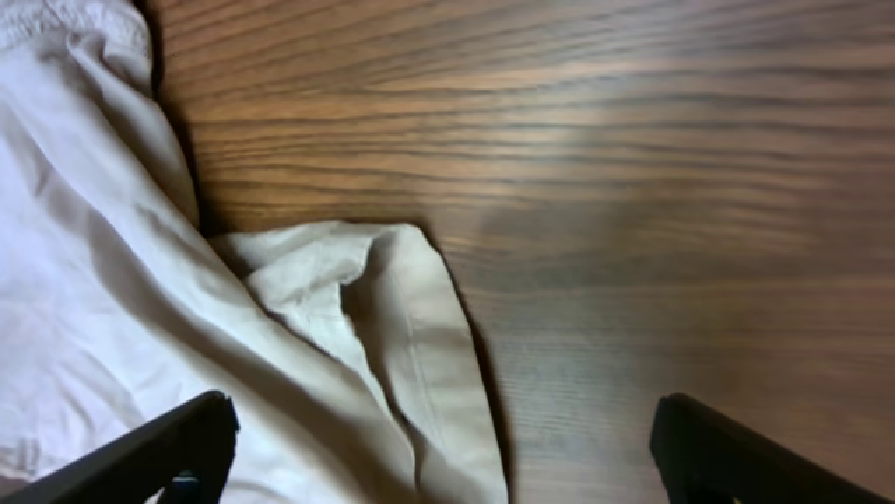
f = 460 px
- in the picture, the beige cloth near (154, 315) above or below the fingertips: Above
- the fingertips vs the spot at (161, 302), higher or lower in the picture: Lower
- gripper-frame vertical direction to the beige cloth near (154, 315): Down
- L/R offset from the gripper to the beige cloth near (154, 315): Left: 0.143 m
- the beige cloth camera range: 0.222 m
